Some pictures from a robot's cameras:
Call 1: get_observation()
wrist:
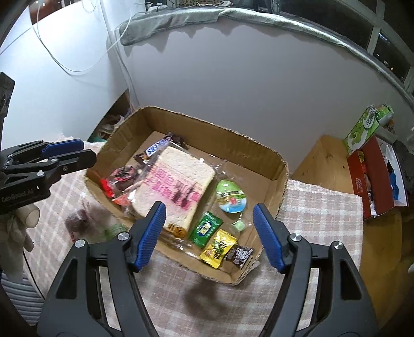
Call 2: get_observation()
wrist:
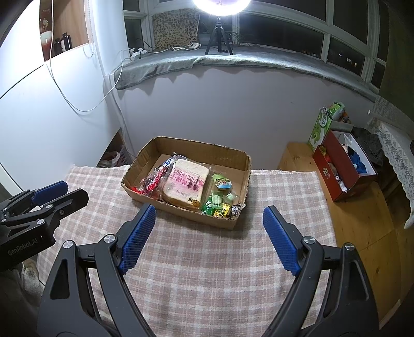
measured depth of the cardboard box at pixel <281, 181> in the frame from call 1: 186 mm
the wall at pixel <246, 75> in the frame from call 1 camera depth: 497 mm
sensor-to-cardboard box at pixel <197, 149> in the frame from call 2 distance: 394 mm
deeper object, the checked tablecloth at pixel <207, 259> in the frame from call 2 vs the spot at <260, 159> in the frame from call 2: the spot at <260, 159> in the frame from call 2
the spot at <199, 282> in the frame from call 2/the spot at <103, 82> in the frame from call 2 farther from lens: the spot at <103, 82> in the frame from call 2
